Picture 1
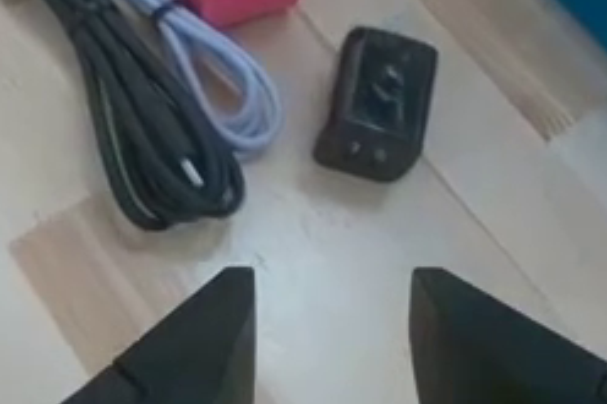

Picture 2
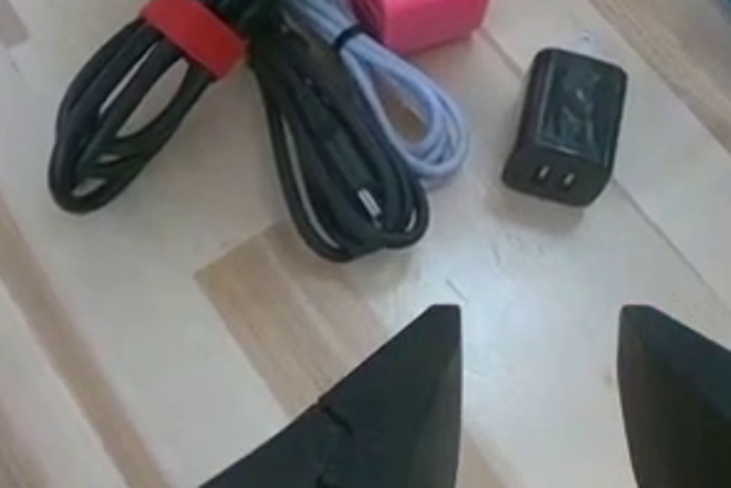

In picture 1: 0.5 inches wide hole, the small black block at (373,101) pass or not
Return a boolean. false
